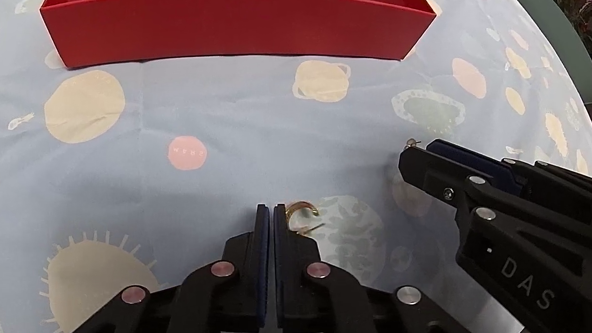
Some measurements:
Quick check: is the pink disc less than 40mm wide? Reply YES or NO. YES.
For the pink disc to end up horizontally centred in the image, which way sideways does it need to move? right
